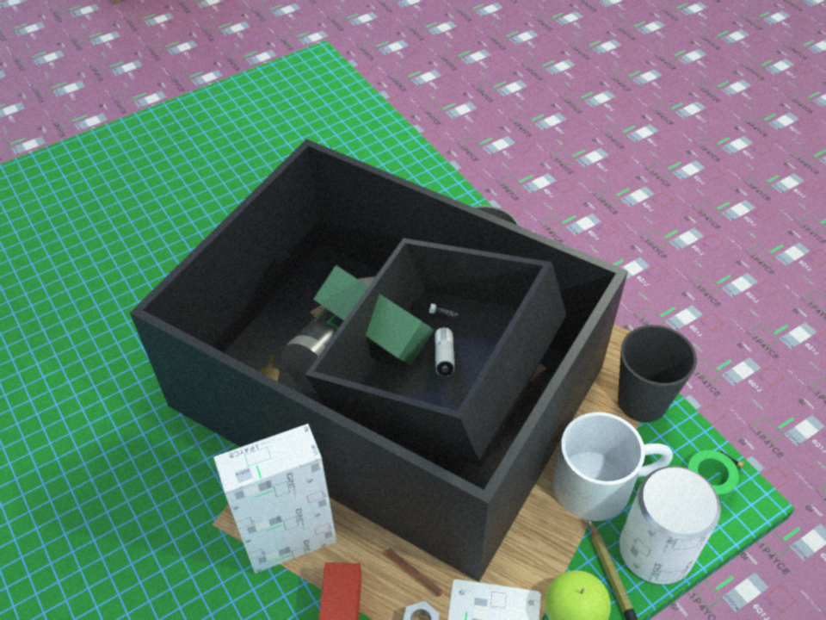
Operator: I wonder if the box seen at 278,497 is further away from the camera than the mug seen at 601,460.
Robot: No
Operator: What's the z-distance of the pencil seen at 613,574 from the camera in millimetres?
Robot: 877 millimeters
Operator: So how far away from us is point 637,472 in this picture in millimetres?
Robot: 869 millimeters
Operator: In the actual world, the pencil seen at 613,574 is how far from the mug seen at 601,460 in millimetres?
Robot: 130 millimeters
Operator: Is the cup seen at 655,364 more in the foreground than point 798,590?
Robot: Yes
